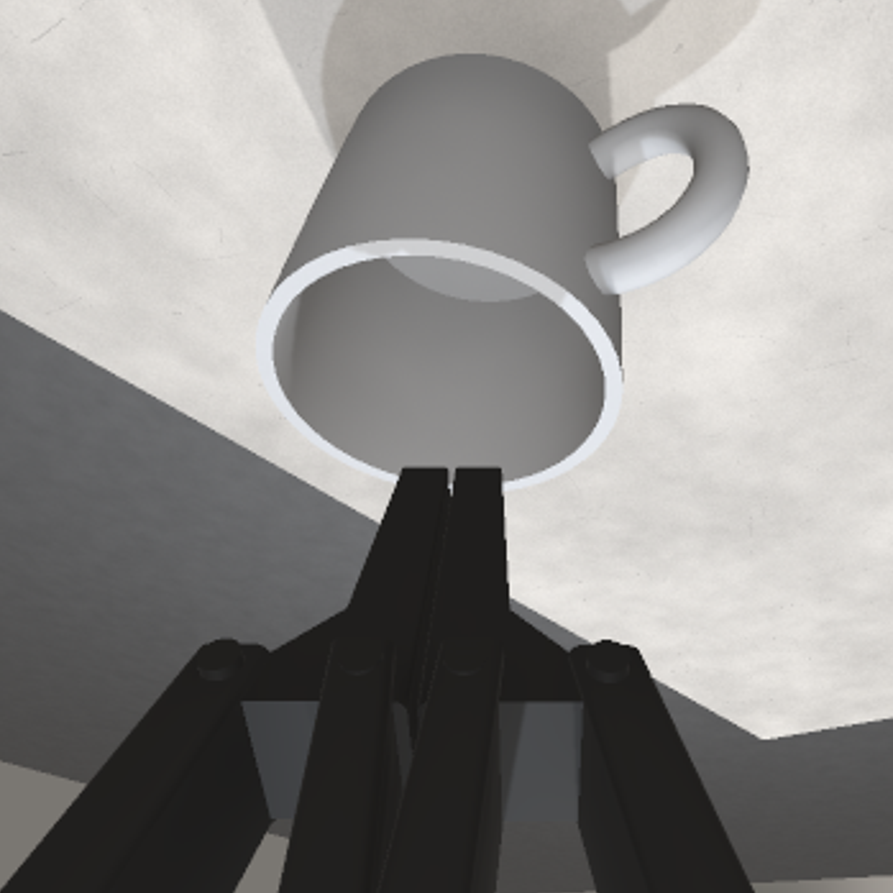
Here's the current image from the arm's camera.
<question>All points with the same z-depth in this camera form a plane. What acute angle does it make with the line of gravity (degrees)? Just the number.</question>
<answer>37</answer>
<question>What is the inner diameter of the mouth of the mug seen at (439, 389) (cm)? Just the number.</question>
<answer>6.6</answer>
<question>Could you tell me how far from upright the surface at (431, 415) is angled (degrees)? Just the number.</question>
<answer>0</answer>
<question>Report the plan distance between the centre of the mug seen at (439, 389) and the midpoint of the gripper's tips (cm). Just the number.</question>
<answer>1.0</answer>
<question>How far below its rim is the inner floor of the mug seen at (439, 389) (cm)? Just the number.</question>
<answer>6.5</answer>
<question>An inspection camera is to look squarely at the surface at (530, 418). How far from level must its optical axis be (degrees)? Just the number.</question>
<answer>0</answer>
